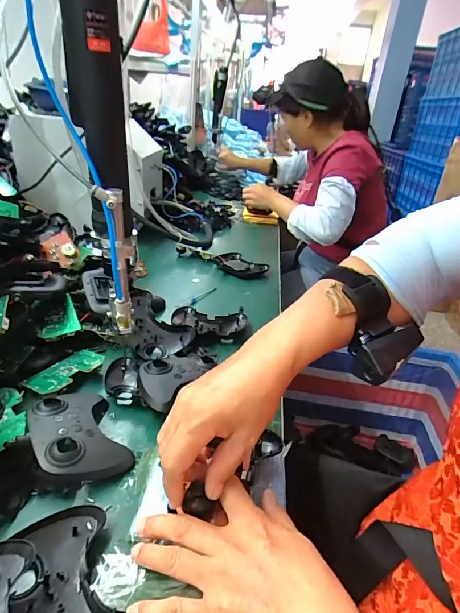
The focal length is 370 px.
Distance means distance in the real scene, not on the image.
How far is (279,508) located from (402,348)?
16.9cm

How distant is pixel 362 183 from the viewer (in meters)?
1.069

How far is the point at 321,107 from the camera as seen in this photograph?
1079 millimetres

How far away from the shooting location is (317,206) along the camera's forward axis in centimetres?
101.9

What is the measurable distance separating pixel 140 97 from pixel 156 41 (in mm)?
317

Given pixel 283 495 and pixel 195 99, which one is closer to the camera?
pixel 283 495

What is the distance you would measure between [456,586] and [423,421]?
1.249m

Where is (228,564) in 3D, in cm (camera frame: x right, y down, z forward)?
(-0.1, 17.6, 25.4)

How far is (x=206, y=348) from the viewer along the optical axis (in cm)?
56.4

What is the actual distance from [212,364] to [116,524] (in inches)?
8.60

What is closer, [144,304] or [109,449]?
[109,449]

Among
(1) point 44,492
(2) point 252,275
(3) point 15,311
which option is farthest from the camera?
(2) point 252,275

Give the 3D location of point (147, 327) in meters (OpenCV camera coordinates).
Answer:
(-0.124, 0.032, 0.562)

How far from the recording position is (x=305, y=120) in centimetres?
109.1

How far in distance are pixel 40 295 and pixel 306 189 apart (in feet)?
3.036

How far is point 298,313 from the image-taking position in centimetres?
32.6

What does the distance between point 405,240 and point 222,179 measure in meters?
1.464

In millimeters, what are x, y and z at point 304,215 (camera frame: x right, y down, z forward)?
(205, -249, 1027)

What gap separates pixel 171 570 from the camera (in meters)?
0.263

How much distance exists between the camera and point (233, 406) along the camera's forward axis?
0.879 ft

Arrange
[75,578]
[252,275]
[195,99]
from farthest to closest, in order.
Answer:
[195,99]
[252,275]
[75,578]

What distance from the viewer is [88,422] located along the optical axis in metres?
0.389

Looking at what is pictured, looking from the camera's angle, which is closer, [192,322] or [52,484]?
[52,484]
